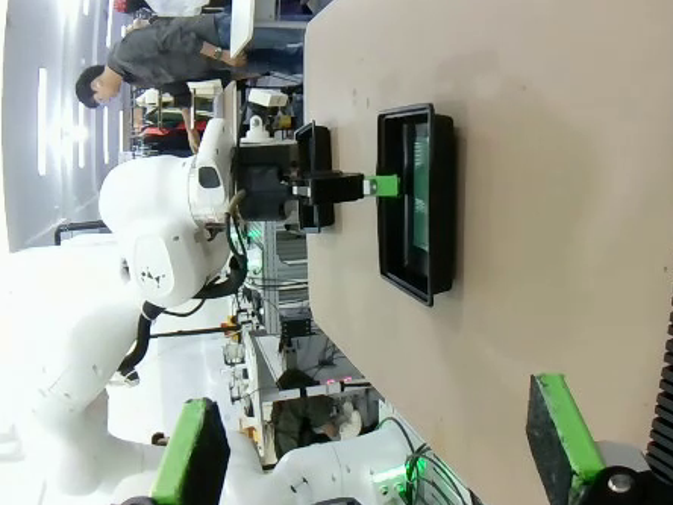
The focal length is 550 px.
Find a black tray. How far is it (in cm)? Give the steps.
Position in the image: (402, 144)
Opposite edges: (416, 106), (416, 297)
Size in the image = 297 - 106 = 191 px
Real size: about 19.7 cm
Distance from the camera = focal length * real size / size in the image = 550 * 19.7 / 191 = 56.7 cm
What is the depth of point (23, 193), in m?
3.864
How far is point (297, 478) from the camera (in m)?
0.917
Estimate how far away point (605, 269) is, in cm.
34.5
